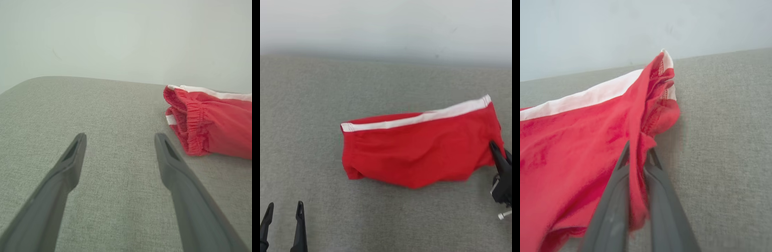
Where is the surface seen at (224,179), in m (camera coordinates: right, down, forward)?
(0.123, 0.067, 0.209)

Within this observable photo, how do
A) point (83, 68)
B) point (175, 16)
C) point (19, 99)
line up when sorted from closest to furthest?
point (19, 99), point (175, 16), point (83, 68)

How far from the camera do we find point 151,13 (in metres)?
0.541

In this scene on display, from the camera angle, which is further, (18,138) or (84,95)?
(84,95)

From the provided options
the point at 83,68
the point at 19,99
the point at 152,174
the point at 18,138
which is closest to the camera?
the point at 152,174

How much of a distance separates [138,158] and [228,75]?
0.570 metres

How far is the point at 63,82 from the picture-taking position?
0.431m

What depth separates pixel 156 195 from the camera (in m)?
0.189

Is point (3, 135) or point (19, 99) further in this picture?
point (19, 99)

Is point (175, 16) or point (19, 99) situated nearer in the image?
point (19, 99)

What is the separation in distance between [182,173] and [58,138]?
0.212 metres

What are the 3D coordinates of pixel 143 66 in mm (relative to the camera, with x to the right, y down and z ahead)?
(64, -215, 624)

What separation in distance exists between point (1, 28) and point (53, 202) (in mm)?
766

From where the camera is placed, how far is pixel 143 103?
1.127 feet

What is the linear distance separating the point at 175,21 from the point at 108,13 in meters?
0.215

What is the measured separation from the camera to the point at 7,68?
65.2cm

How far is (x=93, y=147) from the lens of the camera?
0.781 ft

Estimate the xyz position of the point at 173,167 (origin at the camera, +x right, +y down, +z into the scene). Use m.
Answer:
(0.023, 0.020, 0.082)

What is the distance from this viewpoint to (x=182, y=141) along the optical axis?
0.237 m

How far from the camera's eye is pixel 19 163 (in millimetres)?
209

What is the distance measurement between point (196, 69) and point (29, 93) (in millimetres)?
542

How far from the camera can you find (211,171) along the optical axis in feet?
0.712

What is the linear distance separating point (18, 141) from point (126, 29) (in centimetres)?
50.1
